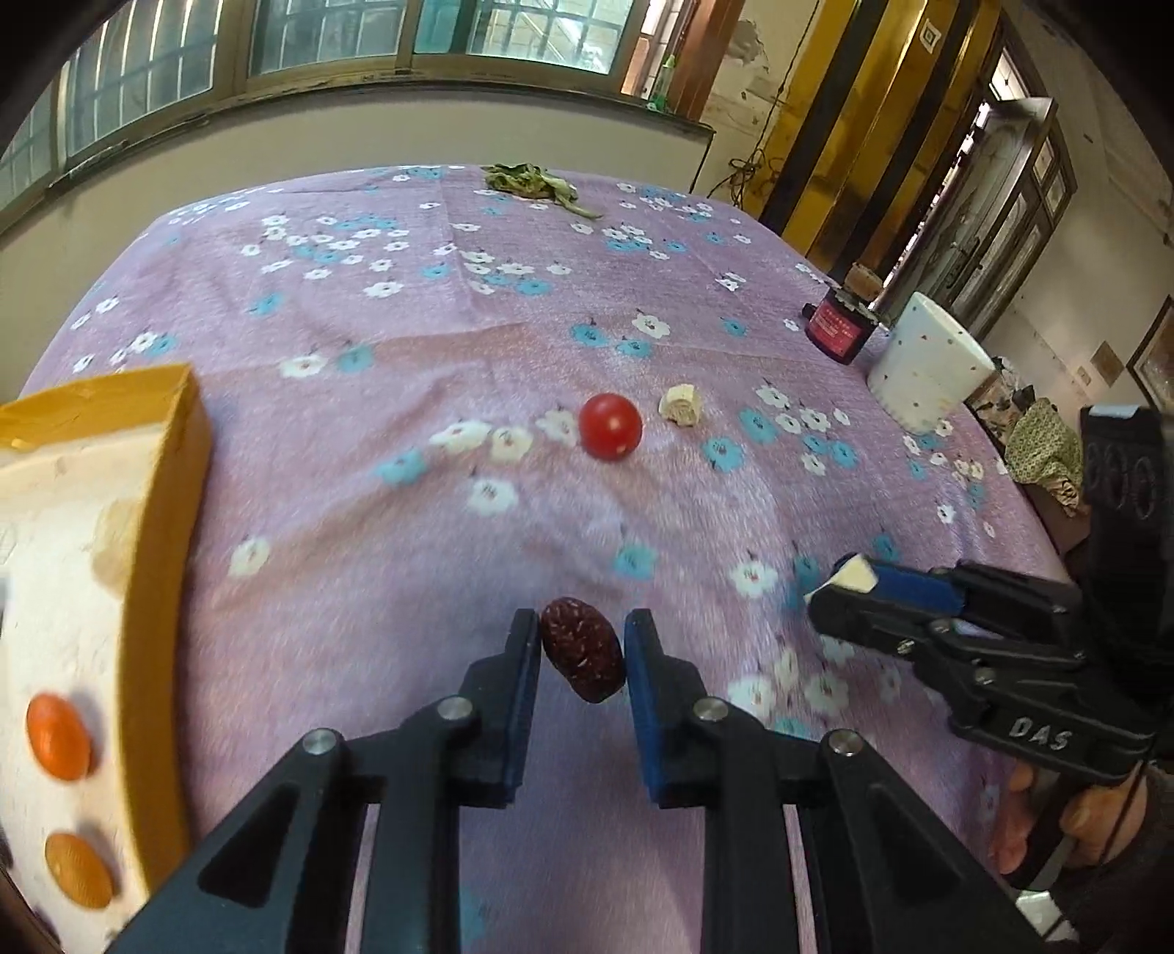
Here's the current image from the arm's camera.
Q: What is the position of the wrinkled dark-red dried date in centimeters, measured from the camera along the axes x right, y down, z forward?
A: [0.0, 3.5, 11.1]
